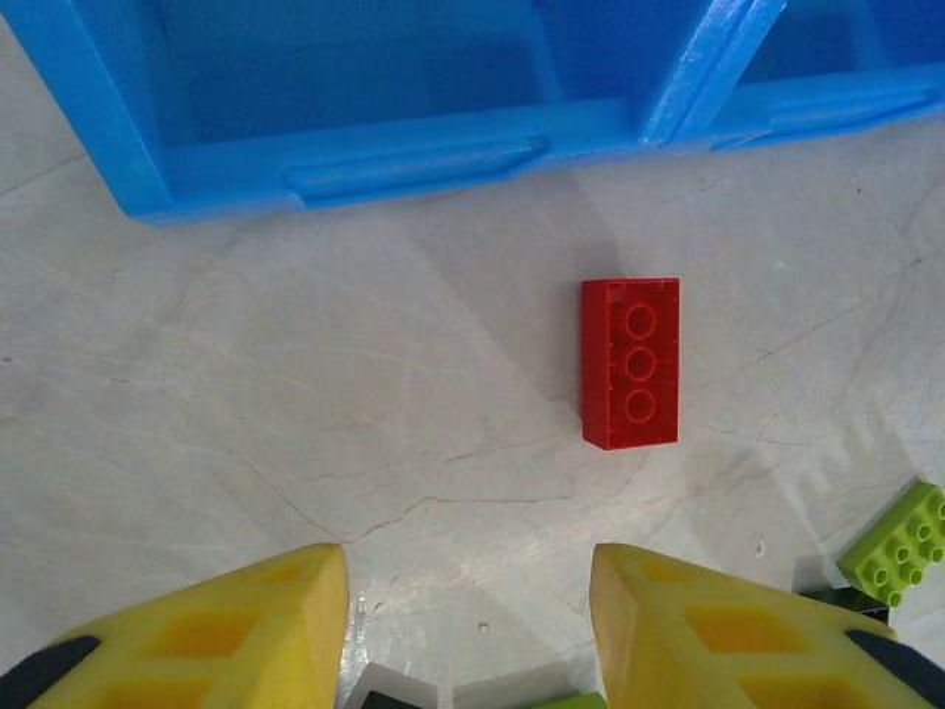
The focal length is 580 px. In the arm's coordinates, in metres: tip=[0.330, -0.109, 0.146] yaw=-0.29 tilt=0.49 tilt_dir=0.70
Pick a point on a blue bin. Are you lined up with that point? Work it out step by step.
Blue bin: pixel (208, 107)
Where the gripper would land: (369, 436)
Error right in the image ≈ -0.051 m
Error up in the image ≈ 0.113 m
Image right, in the arm's axes = (cos(yaw), sin(yaw)) = (cos(-0.29), sin(-0.29)) = (0.958, -0.286)
Image up, in the arm's axes = (-sin(yaw), cos(yaw)) = (0.286, 0.958)
Move = error right × image right + error up × image up = -0.051 × (0.958, -0.286) + 0.113 × (0.286, 0.958) = (-0.017, 0.123) m
Target = tip + move = (0.330, -0.109) + (-0.017, 0.123) = (0.313, 0.014) m
Distance to move = √((-0.017)² + 0.123²) = 0.124 m
Lined up (within 0.02 m)? 0.124 ≥ 0.02, so no
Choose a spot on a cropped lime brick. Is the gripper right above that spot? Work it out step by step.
Cropped lime brick: pixel (888, 562)
Where the gripper would land: (369, 436)
Error right in the image ≈ 0.251 m
Error up in the image ≈ -0.078 m
Image right, in the arm's axes = (cos(yaw), sin(yaw)) = (cos(-0.29), sin(-0.29)) = (0.958, -0.286)
Image up, in the arm's axes = (-sin(yaw), cos(yaw)) = (0.286, 0.958)
Move = error right × image right + error up × image up = 0.251 × (0.958, -0.286) + (-0.078) × (0.286, 0.958) = (0.218, -0.147) m
Target = tip + move = (0.330, -0.109) + (0.218, -0.147) = (0.548, -0.256) m
Distance to move = √(0.218² + (-0.147)²) = 0.263 m
Lined up (within 0.02 m)? 0.263 ≥ 0.02, so no
